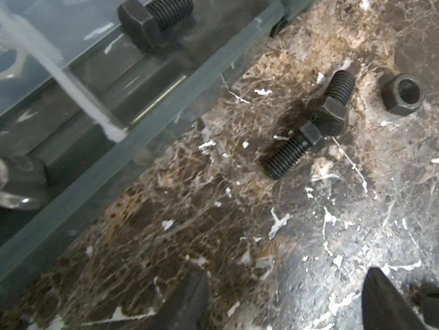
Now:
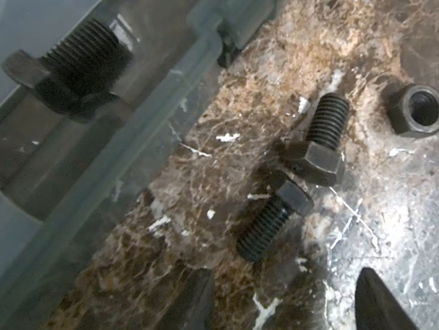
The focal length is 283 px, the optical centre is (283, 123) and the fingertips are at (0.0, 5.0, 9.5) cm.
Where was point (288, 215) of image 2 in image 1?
[306, 149]
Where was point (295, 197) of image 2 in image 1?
[313, 133]
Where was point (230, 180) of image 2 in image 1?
[262, 123]
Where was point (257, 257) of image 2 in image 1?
[279, 177]
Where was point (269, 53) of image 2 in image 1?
[298, 37]
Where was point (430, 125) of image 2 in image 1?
[413, 103]
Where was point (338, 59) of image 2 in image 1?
[349, 50]
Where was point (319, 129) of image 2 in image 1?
[334, 89]
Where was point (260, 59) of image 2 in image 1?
[292, 40]
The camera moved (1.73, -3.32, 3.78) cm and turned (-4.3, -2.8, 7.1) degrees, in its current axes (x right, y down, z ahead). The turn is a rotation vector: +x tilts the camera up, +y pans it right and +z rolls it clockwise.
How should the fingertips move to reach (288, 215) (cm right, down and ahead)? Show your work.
Same point in image 1: (306, 149)
Lens distortion: small
Without the rotation = (306, 149) rotated by (4.3, 2.8, -7.1) degrees = (322, 124)
Shift in y = 124 - 215 = -91 px
Pixels from centre = 124 - 123 = 1 px
Depth = (focal length × move down - pixels from centre × move ahead) / shift = (283 × (-3.32) - 1 × 3.78) / (-91) = (-939.56 - 3.78) / (-91) = -943.34 / (-91) = 10.4 cm
Right of the camera ≈ 0.2 cm
Down from the camera ≈ 3.2 cm
Offset = (right, down, depth) - fingertips = (0.2, 3.2, 10.4) - (0.0, 5.0, 9.5) = (0.2, -1.8, 0.9) cm
Between the fingers? no
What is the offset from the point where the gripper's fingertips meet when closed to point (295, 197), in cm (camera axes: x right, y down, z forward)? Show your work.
Same point in image 1: (313, 133)
Lens distortion: small
Without the rotation = (313, 133) rotated by (4.3, 2.8, -7.1) degrees = (327, 107)
Shift in y = 107 - 197 = -90 px
Pixels from centre = 107 - 123 = -16 px
Depth = (focal length × move down - pixels from centre × move ahead) / shift = (283 × (-3.32) - (-16) × 3.78) / (-90) = (-939.56 - (-60.48)) / (-90) = -879.08 / (-90) = 9.8 cm
Right of the camera ≈ 0.4 cm
Down from the camera ≈ 2.4 cm
Offset = (right, down, depth) - fingertips = (0.4, 2.4, 9.8) - (0.0, 5.0, 9.5) = (0.4, -2.6, 0.3) cm
Between the fingers? no
